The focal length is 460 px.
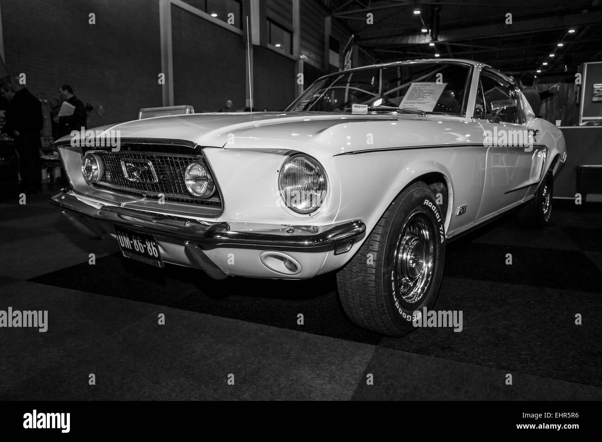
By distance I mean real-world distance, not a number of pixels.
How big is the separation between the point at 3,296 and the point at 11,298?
75mm

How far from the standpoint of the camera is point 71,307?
2.51 metres

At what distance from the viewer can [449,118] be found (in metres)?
2.57

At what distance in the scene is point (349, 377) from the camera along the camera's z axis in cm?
177

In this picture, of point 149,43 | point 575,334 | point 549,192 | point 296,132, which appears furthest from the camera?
point 149,43

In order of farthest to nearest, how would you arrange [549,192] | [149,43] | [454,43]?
[454,43] → [149,43] → [549,192]

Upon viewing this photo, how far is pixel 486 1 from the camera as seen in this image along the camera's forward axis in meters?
15.3

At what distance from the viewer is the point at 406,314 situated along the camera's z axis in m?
2.08

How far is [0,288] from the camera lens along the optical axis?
2822 millimetres

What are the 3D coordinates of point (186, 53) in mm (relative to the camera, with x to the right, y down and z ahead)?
(-2987, -4363, 11906)

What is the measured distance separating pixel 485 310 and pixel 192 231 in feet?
5.32

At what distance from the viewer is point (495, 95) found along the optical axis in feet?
10.8

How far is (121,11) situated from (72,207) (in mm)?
9305

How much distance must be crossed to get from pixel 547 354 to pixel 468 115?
144 cm

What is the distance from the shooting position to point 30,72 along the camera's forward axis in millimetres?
8203

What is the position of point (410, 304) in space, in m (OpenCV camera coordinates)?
(0.51, 0.39, 2.14)

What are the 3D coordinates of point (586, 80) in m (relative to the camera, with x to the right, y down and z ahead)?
(5.45, -2.68, 8.70)

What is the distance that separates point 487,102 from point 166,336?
250cm

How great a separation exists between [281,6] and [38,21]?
9.24 metres

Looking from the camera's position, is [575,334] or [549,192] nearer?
[575,334]

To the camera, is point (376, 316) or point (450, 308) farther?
point (450, 308)

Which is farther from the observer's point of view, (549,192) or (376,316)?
(549,192)

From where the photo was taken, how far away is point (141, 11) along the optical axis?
10.5m
